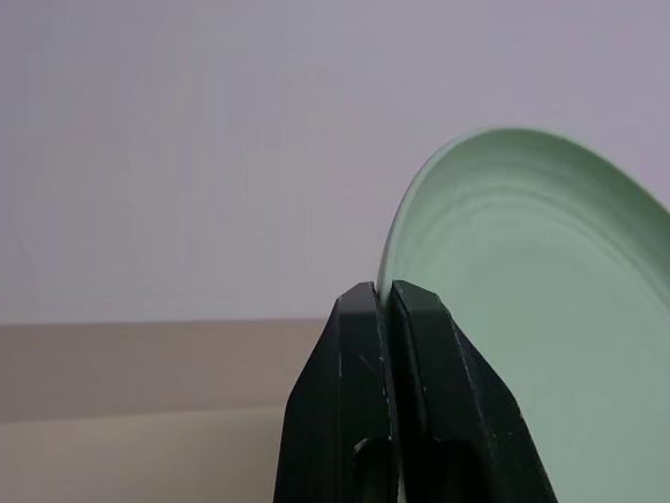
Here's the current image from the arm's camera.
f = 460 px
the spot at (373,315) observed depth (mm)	78
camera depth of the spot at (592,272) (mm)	180
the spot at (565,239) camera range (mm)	177
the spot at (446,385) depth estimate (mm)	66
